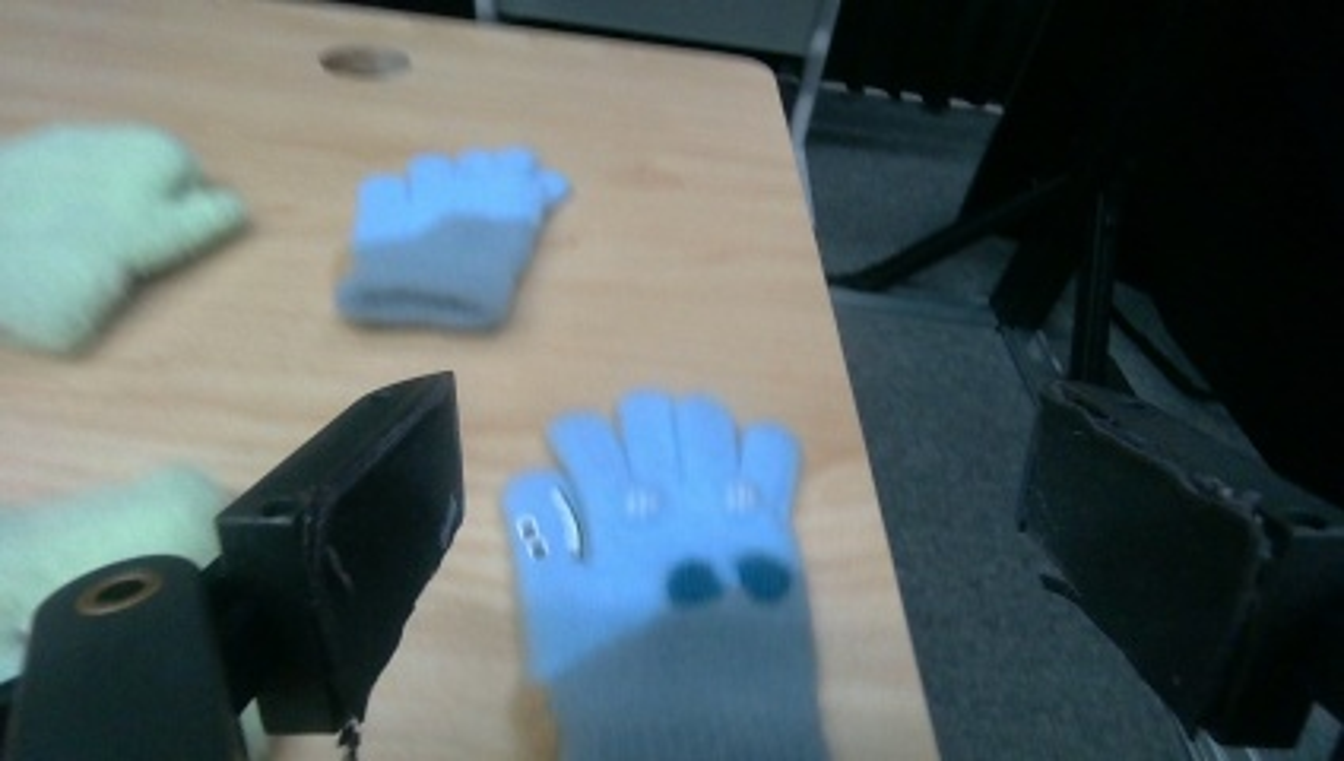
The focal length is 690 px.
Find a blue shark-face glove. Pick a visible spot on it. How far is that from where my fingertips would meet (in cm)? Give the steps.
Where the fingertips would meet: pixel (725, 420), depth: about 11.2 cm
Blue shark-face glove: pixel (651, 534), depth: about 18.0 cm
Ahead = object depth - fingertip depth = 18.0 - 11.2 = 6.8 cm
Right of the fingertips: about -1.4 cm
Down from the fingertips: about 3.4 cm
Total distance = sqrt(ahead^2 + right^2 + down^2) = sqrt(6.8^2 + (-1.4)^2 + 3.4^2) = 7.7 cm
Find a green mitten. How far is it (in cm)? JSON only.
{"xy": [115, 210], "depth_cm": 23.7}
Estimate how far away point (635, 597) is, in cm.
16.7
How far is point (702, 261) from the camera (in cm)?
29.2
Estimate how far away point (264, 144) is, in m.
0.319
